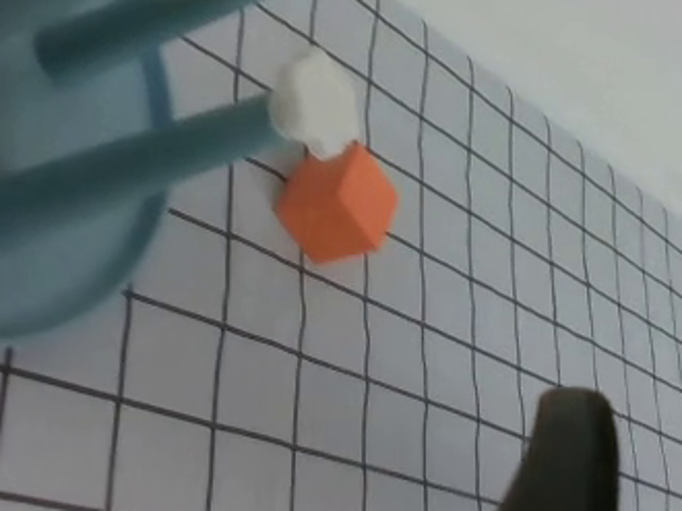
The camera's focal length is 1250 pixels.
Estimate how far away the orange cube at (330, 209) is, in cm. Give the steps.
True size ≈ 4.9 cm
Edge pixels: (293, 235), (383, 173)
Size in pixels = √((383 − 293)² + (235 − 173)²) = 109 px
Depth = focal length × true size / size in pixels = 1250 × 4.9 / 109 = 56.2 cm
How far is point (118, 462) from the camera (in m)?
0.466
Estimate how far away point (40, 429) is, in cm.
44.3
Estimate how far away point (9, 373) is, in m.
0.438
